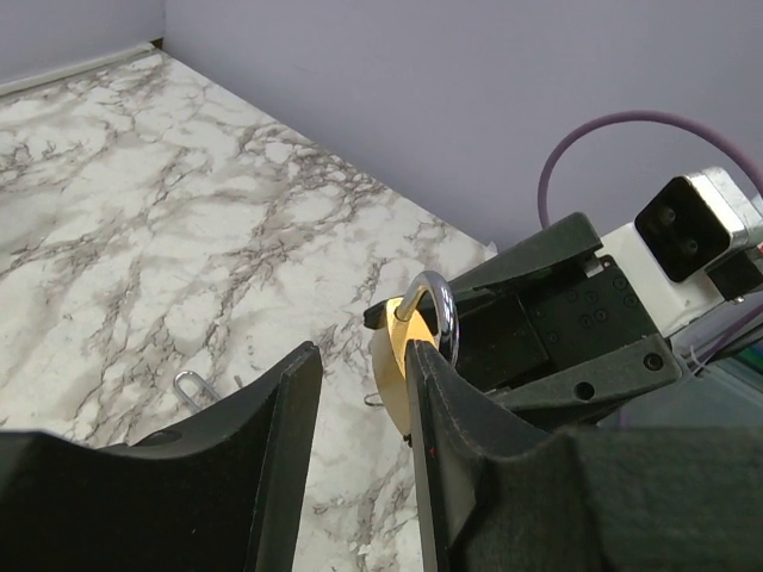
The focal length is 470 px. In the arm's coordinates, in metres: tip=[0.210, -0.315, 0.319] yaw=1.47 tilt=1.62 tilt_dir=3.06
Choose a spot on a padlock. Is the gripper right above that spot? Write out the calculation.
Padlock: at (403, 324)
Going straight down, the gripper lands at: (242, 570)
Offset right in the picture ≈ 0.020 m
Offset up in the picture ≈ 0.027 m
Picture right, in the arm's axes = (cos(yaw), sin(yaw)) = (cos(1.47), sin(1.47)) = (0.101, 0.995)
Picture up, in the arm's axes = (-sin(yaw), cos(yaw)) = (-0.995, 0.101)
Move = offset right × picture right + offset up × picture up = 0.020 × (0.101, 0.995) + 0.027 × (-0.995, 0.101) = (-0.025, 0.023) m
Goal = tip + move = (0.210, -0.315) + (-0.025, 0.023) = (0.185, -0.292) m
Length of the move = √((-0.025)² + 0.023²) = 0.034 m
Lined up (within 0.02 m)? 0.034 ≥ 0.02, so no
